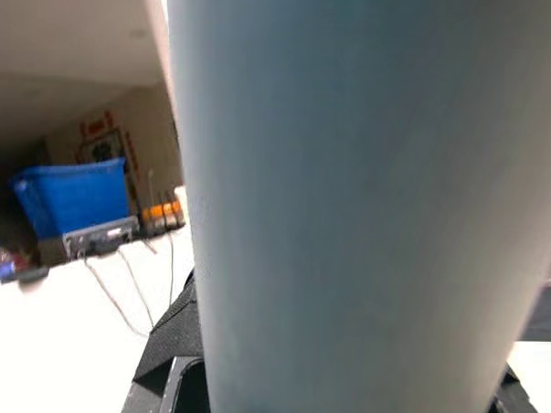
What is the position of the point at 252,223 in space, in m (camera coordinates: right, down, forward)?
(-0.003, 0.002, 0.041)

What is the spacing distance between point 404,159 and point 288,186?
12mm

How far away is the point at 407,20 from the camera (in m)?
0.035

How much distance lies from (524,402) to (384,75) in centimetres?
6.7

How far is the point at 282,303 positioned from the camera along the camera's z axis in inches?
1.71

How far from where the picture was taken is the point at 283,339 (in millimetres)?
46

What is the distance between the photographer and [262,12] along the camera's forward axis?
0.036m

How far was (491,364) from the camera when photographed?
48 mm

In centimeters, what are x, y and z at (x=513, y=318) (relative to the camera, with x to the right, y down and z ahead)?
(2.8, 1.3, 4.4)

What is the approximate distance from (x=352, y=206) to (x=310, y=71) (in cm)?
1.4

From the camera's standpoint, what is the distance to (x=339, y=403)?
0.158 ft

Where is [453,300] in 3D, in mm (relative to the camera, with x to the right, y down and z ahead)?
(19, 10, 40)

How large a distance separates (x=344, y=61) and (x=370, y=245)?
0.72 inches

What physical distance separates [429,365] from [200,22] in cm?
4.7

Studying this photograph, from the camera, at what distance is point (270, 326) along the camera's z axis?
0.150ft

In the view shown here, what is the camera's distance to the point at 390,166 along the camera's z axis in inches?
1.45

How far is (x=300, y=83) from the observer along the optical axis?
3.6cm
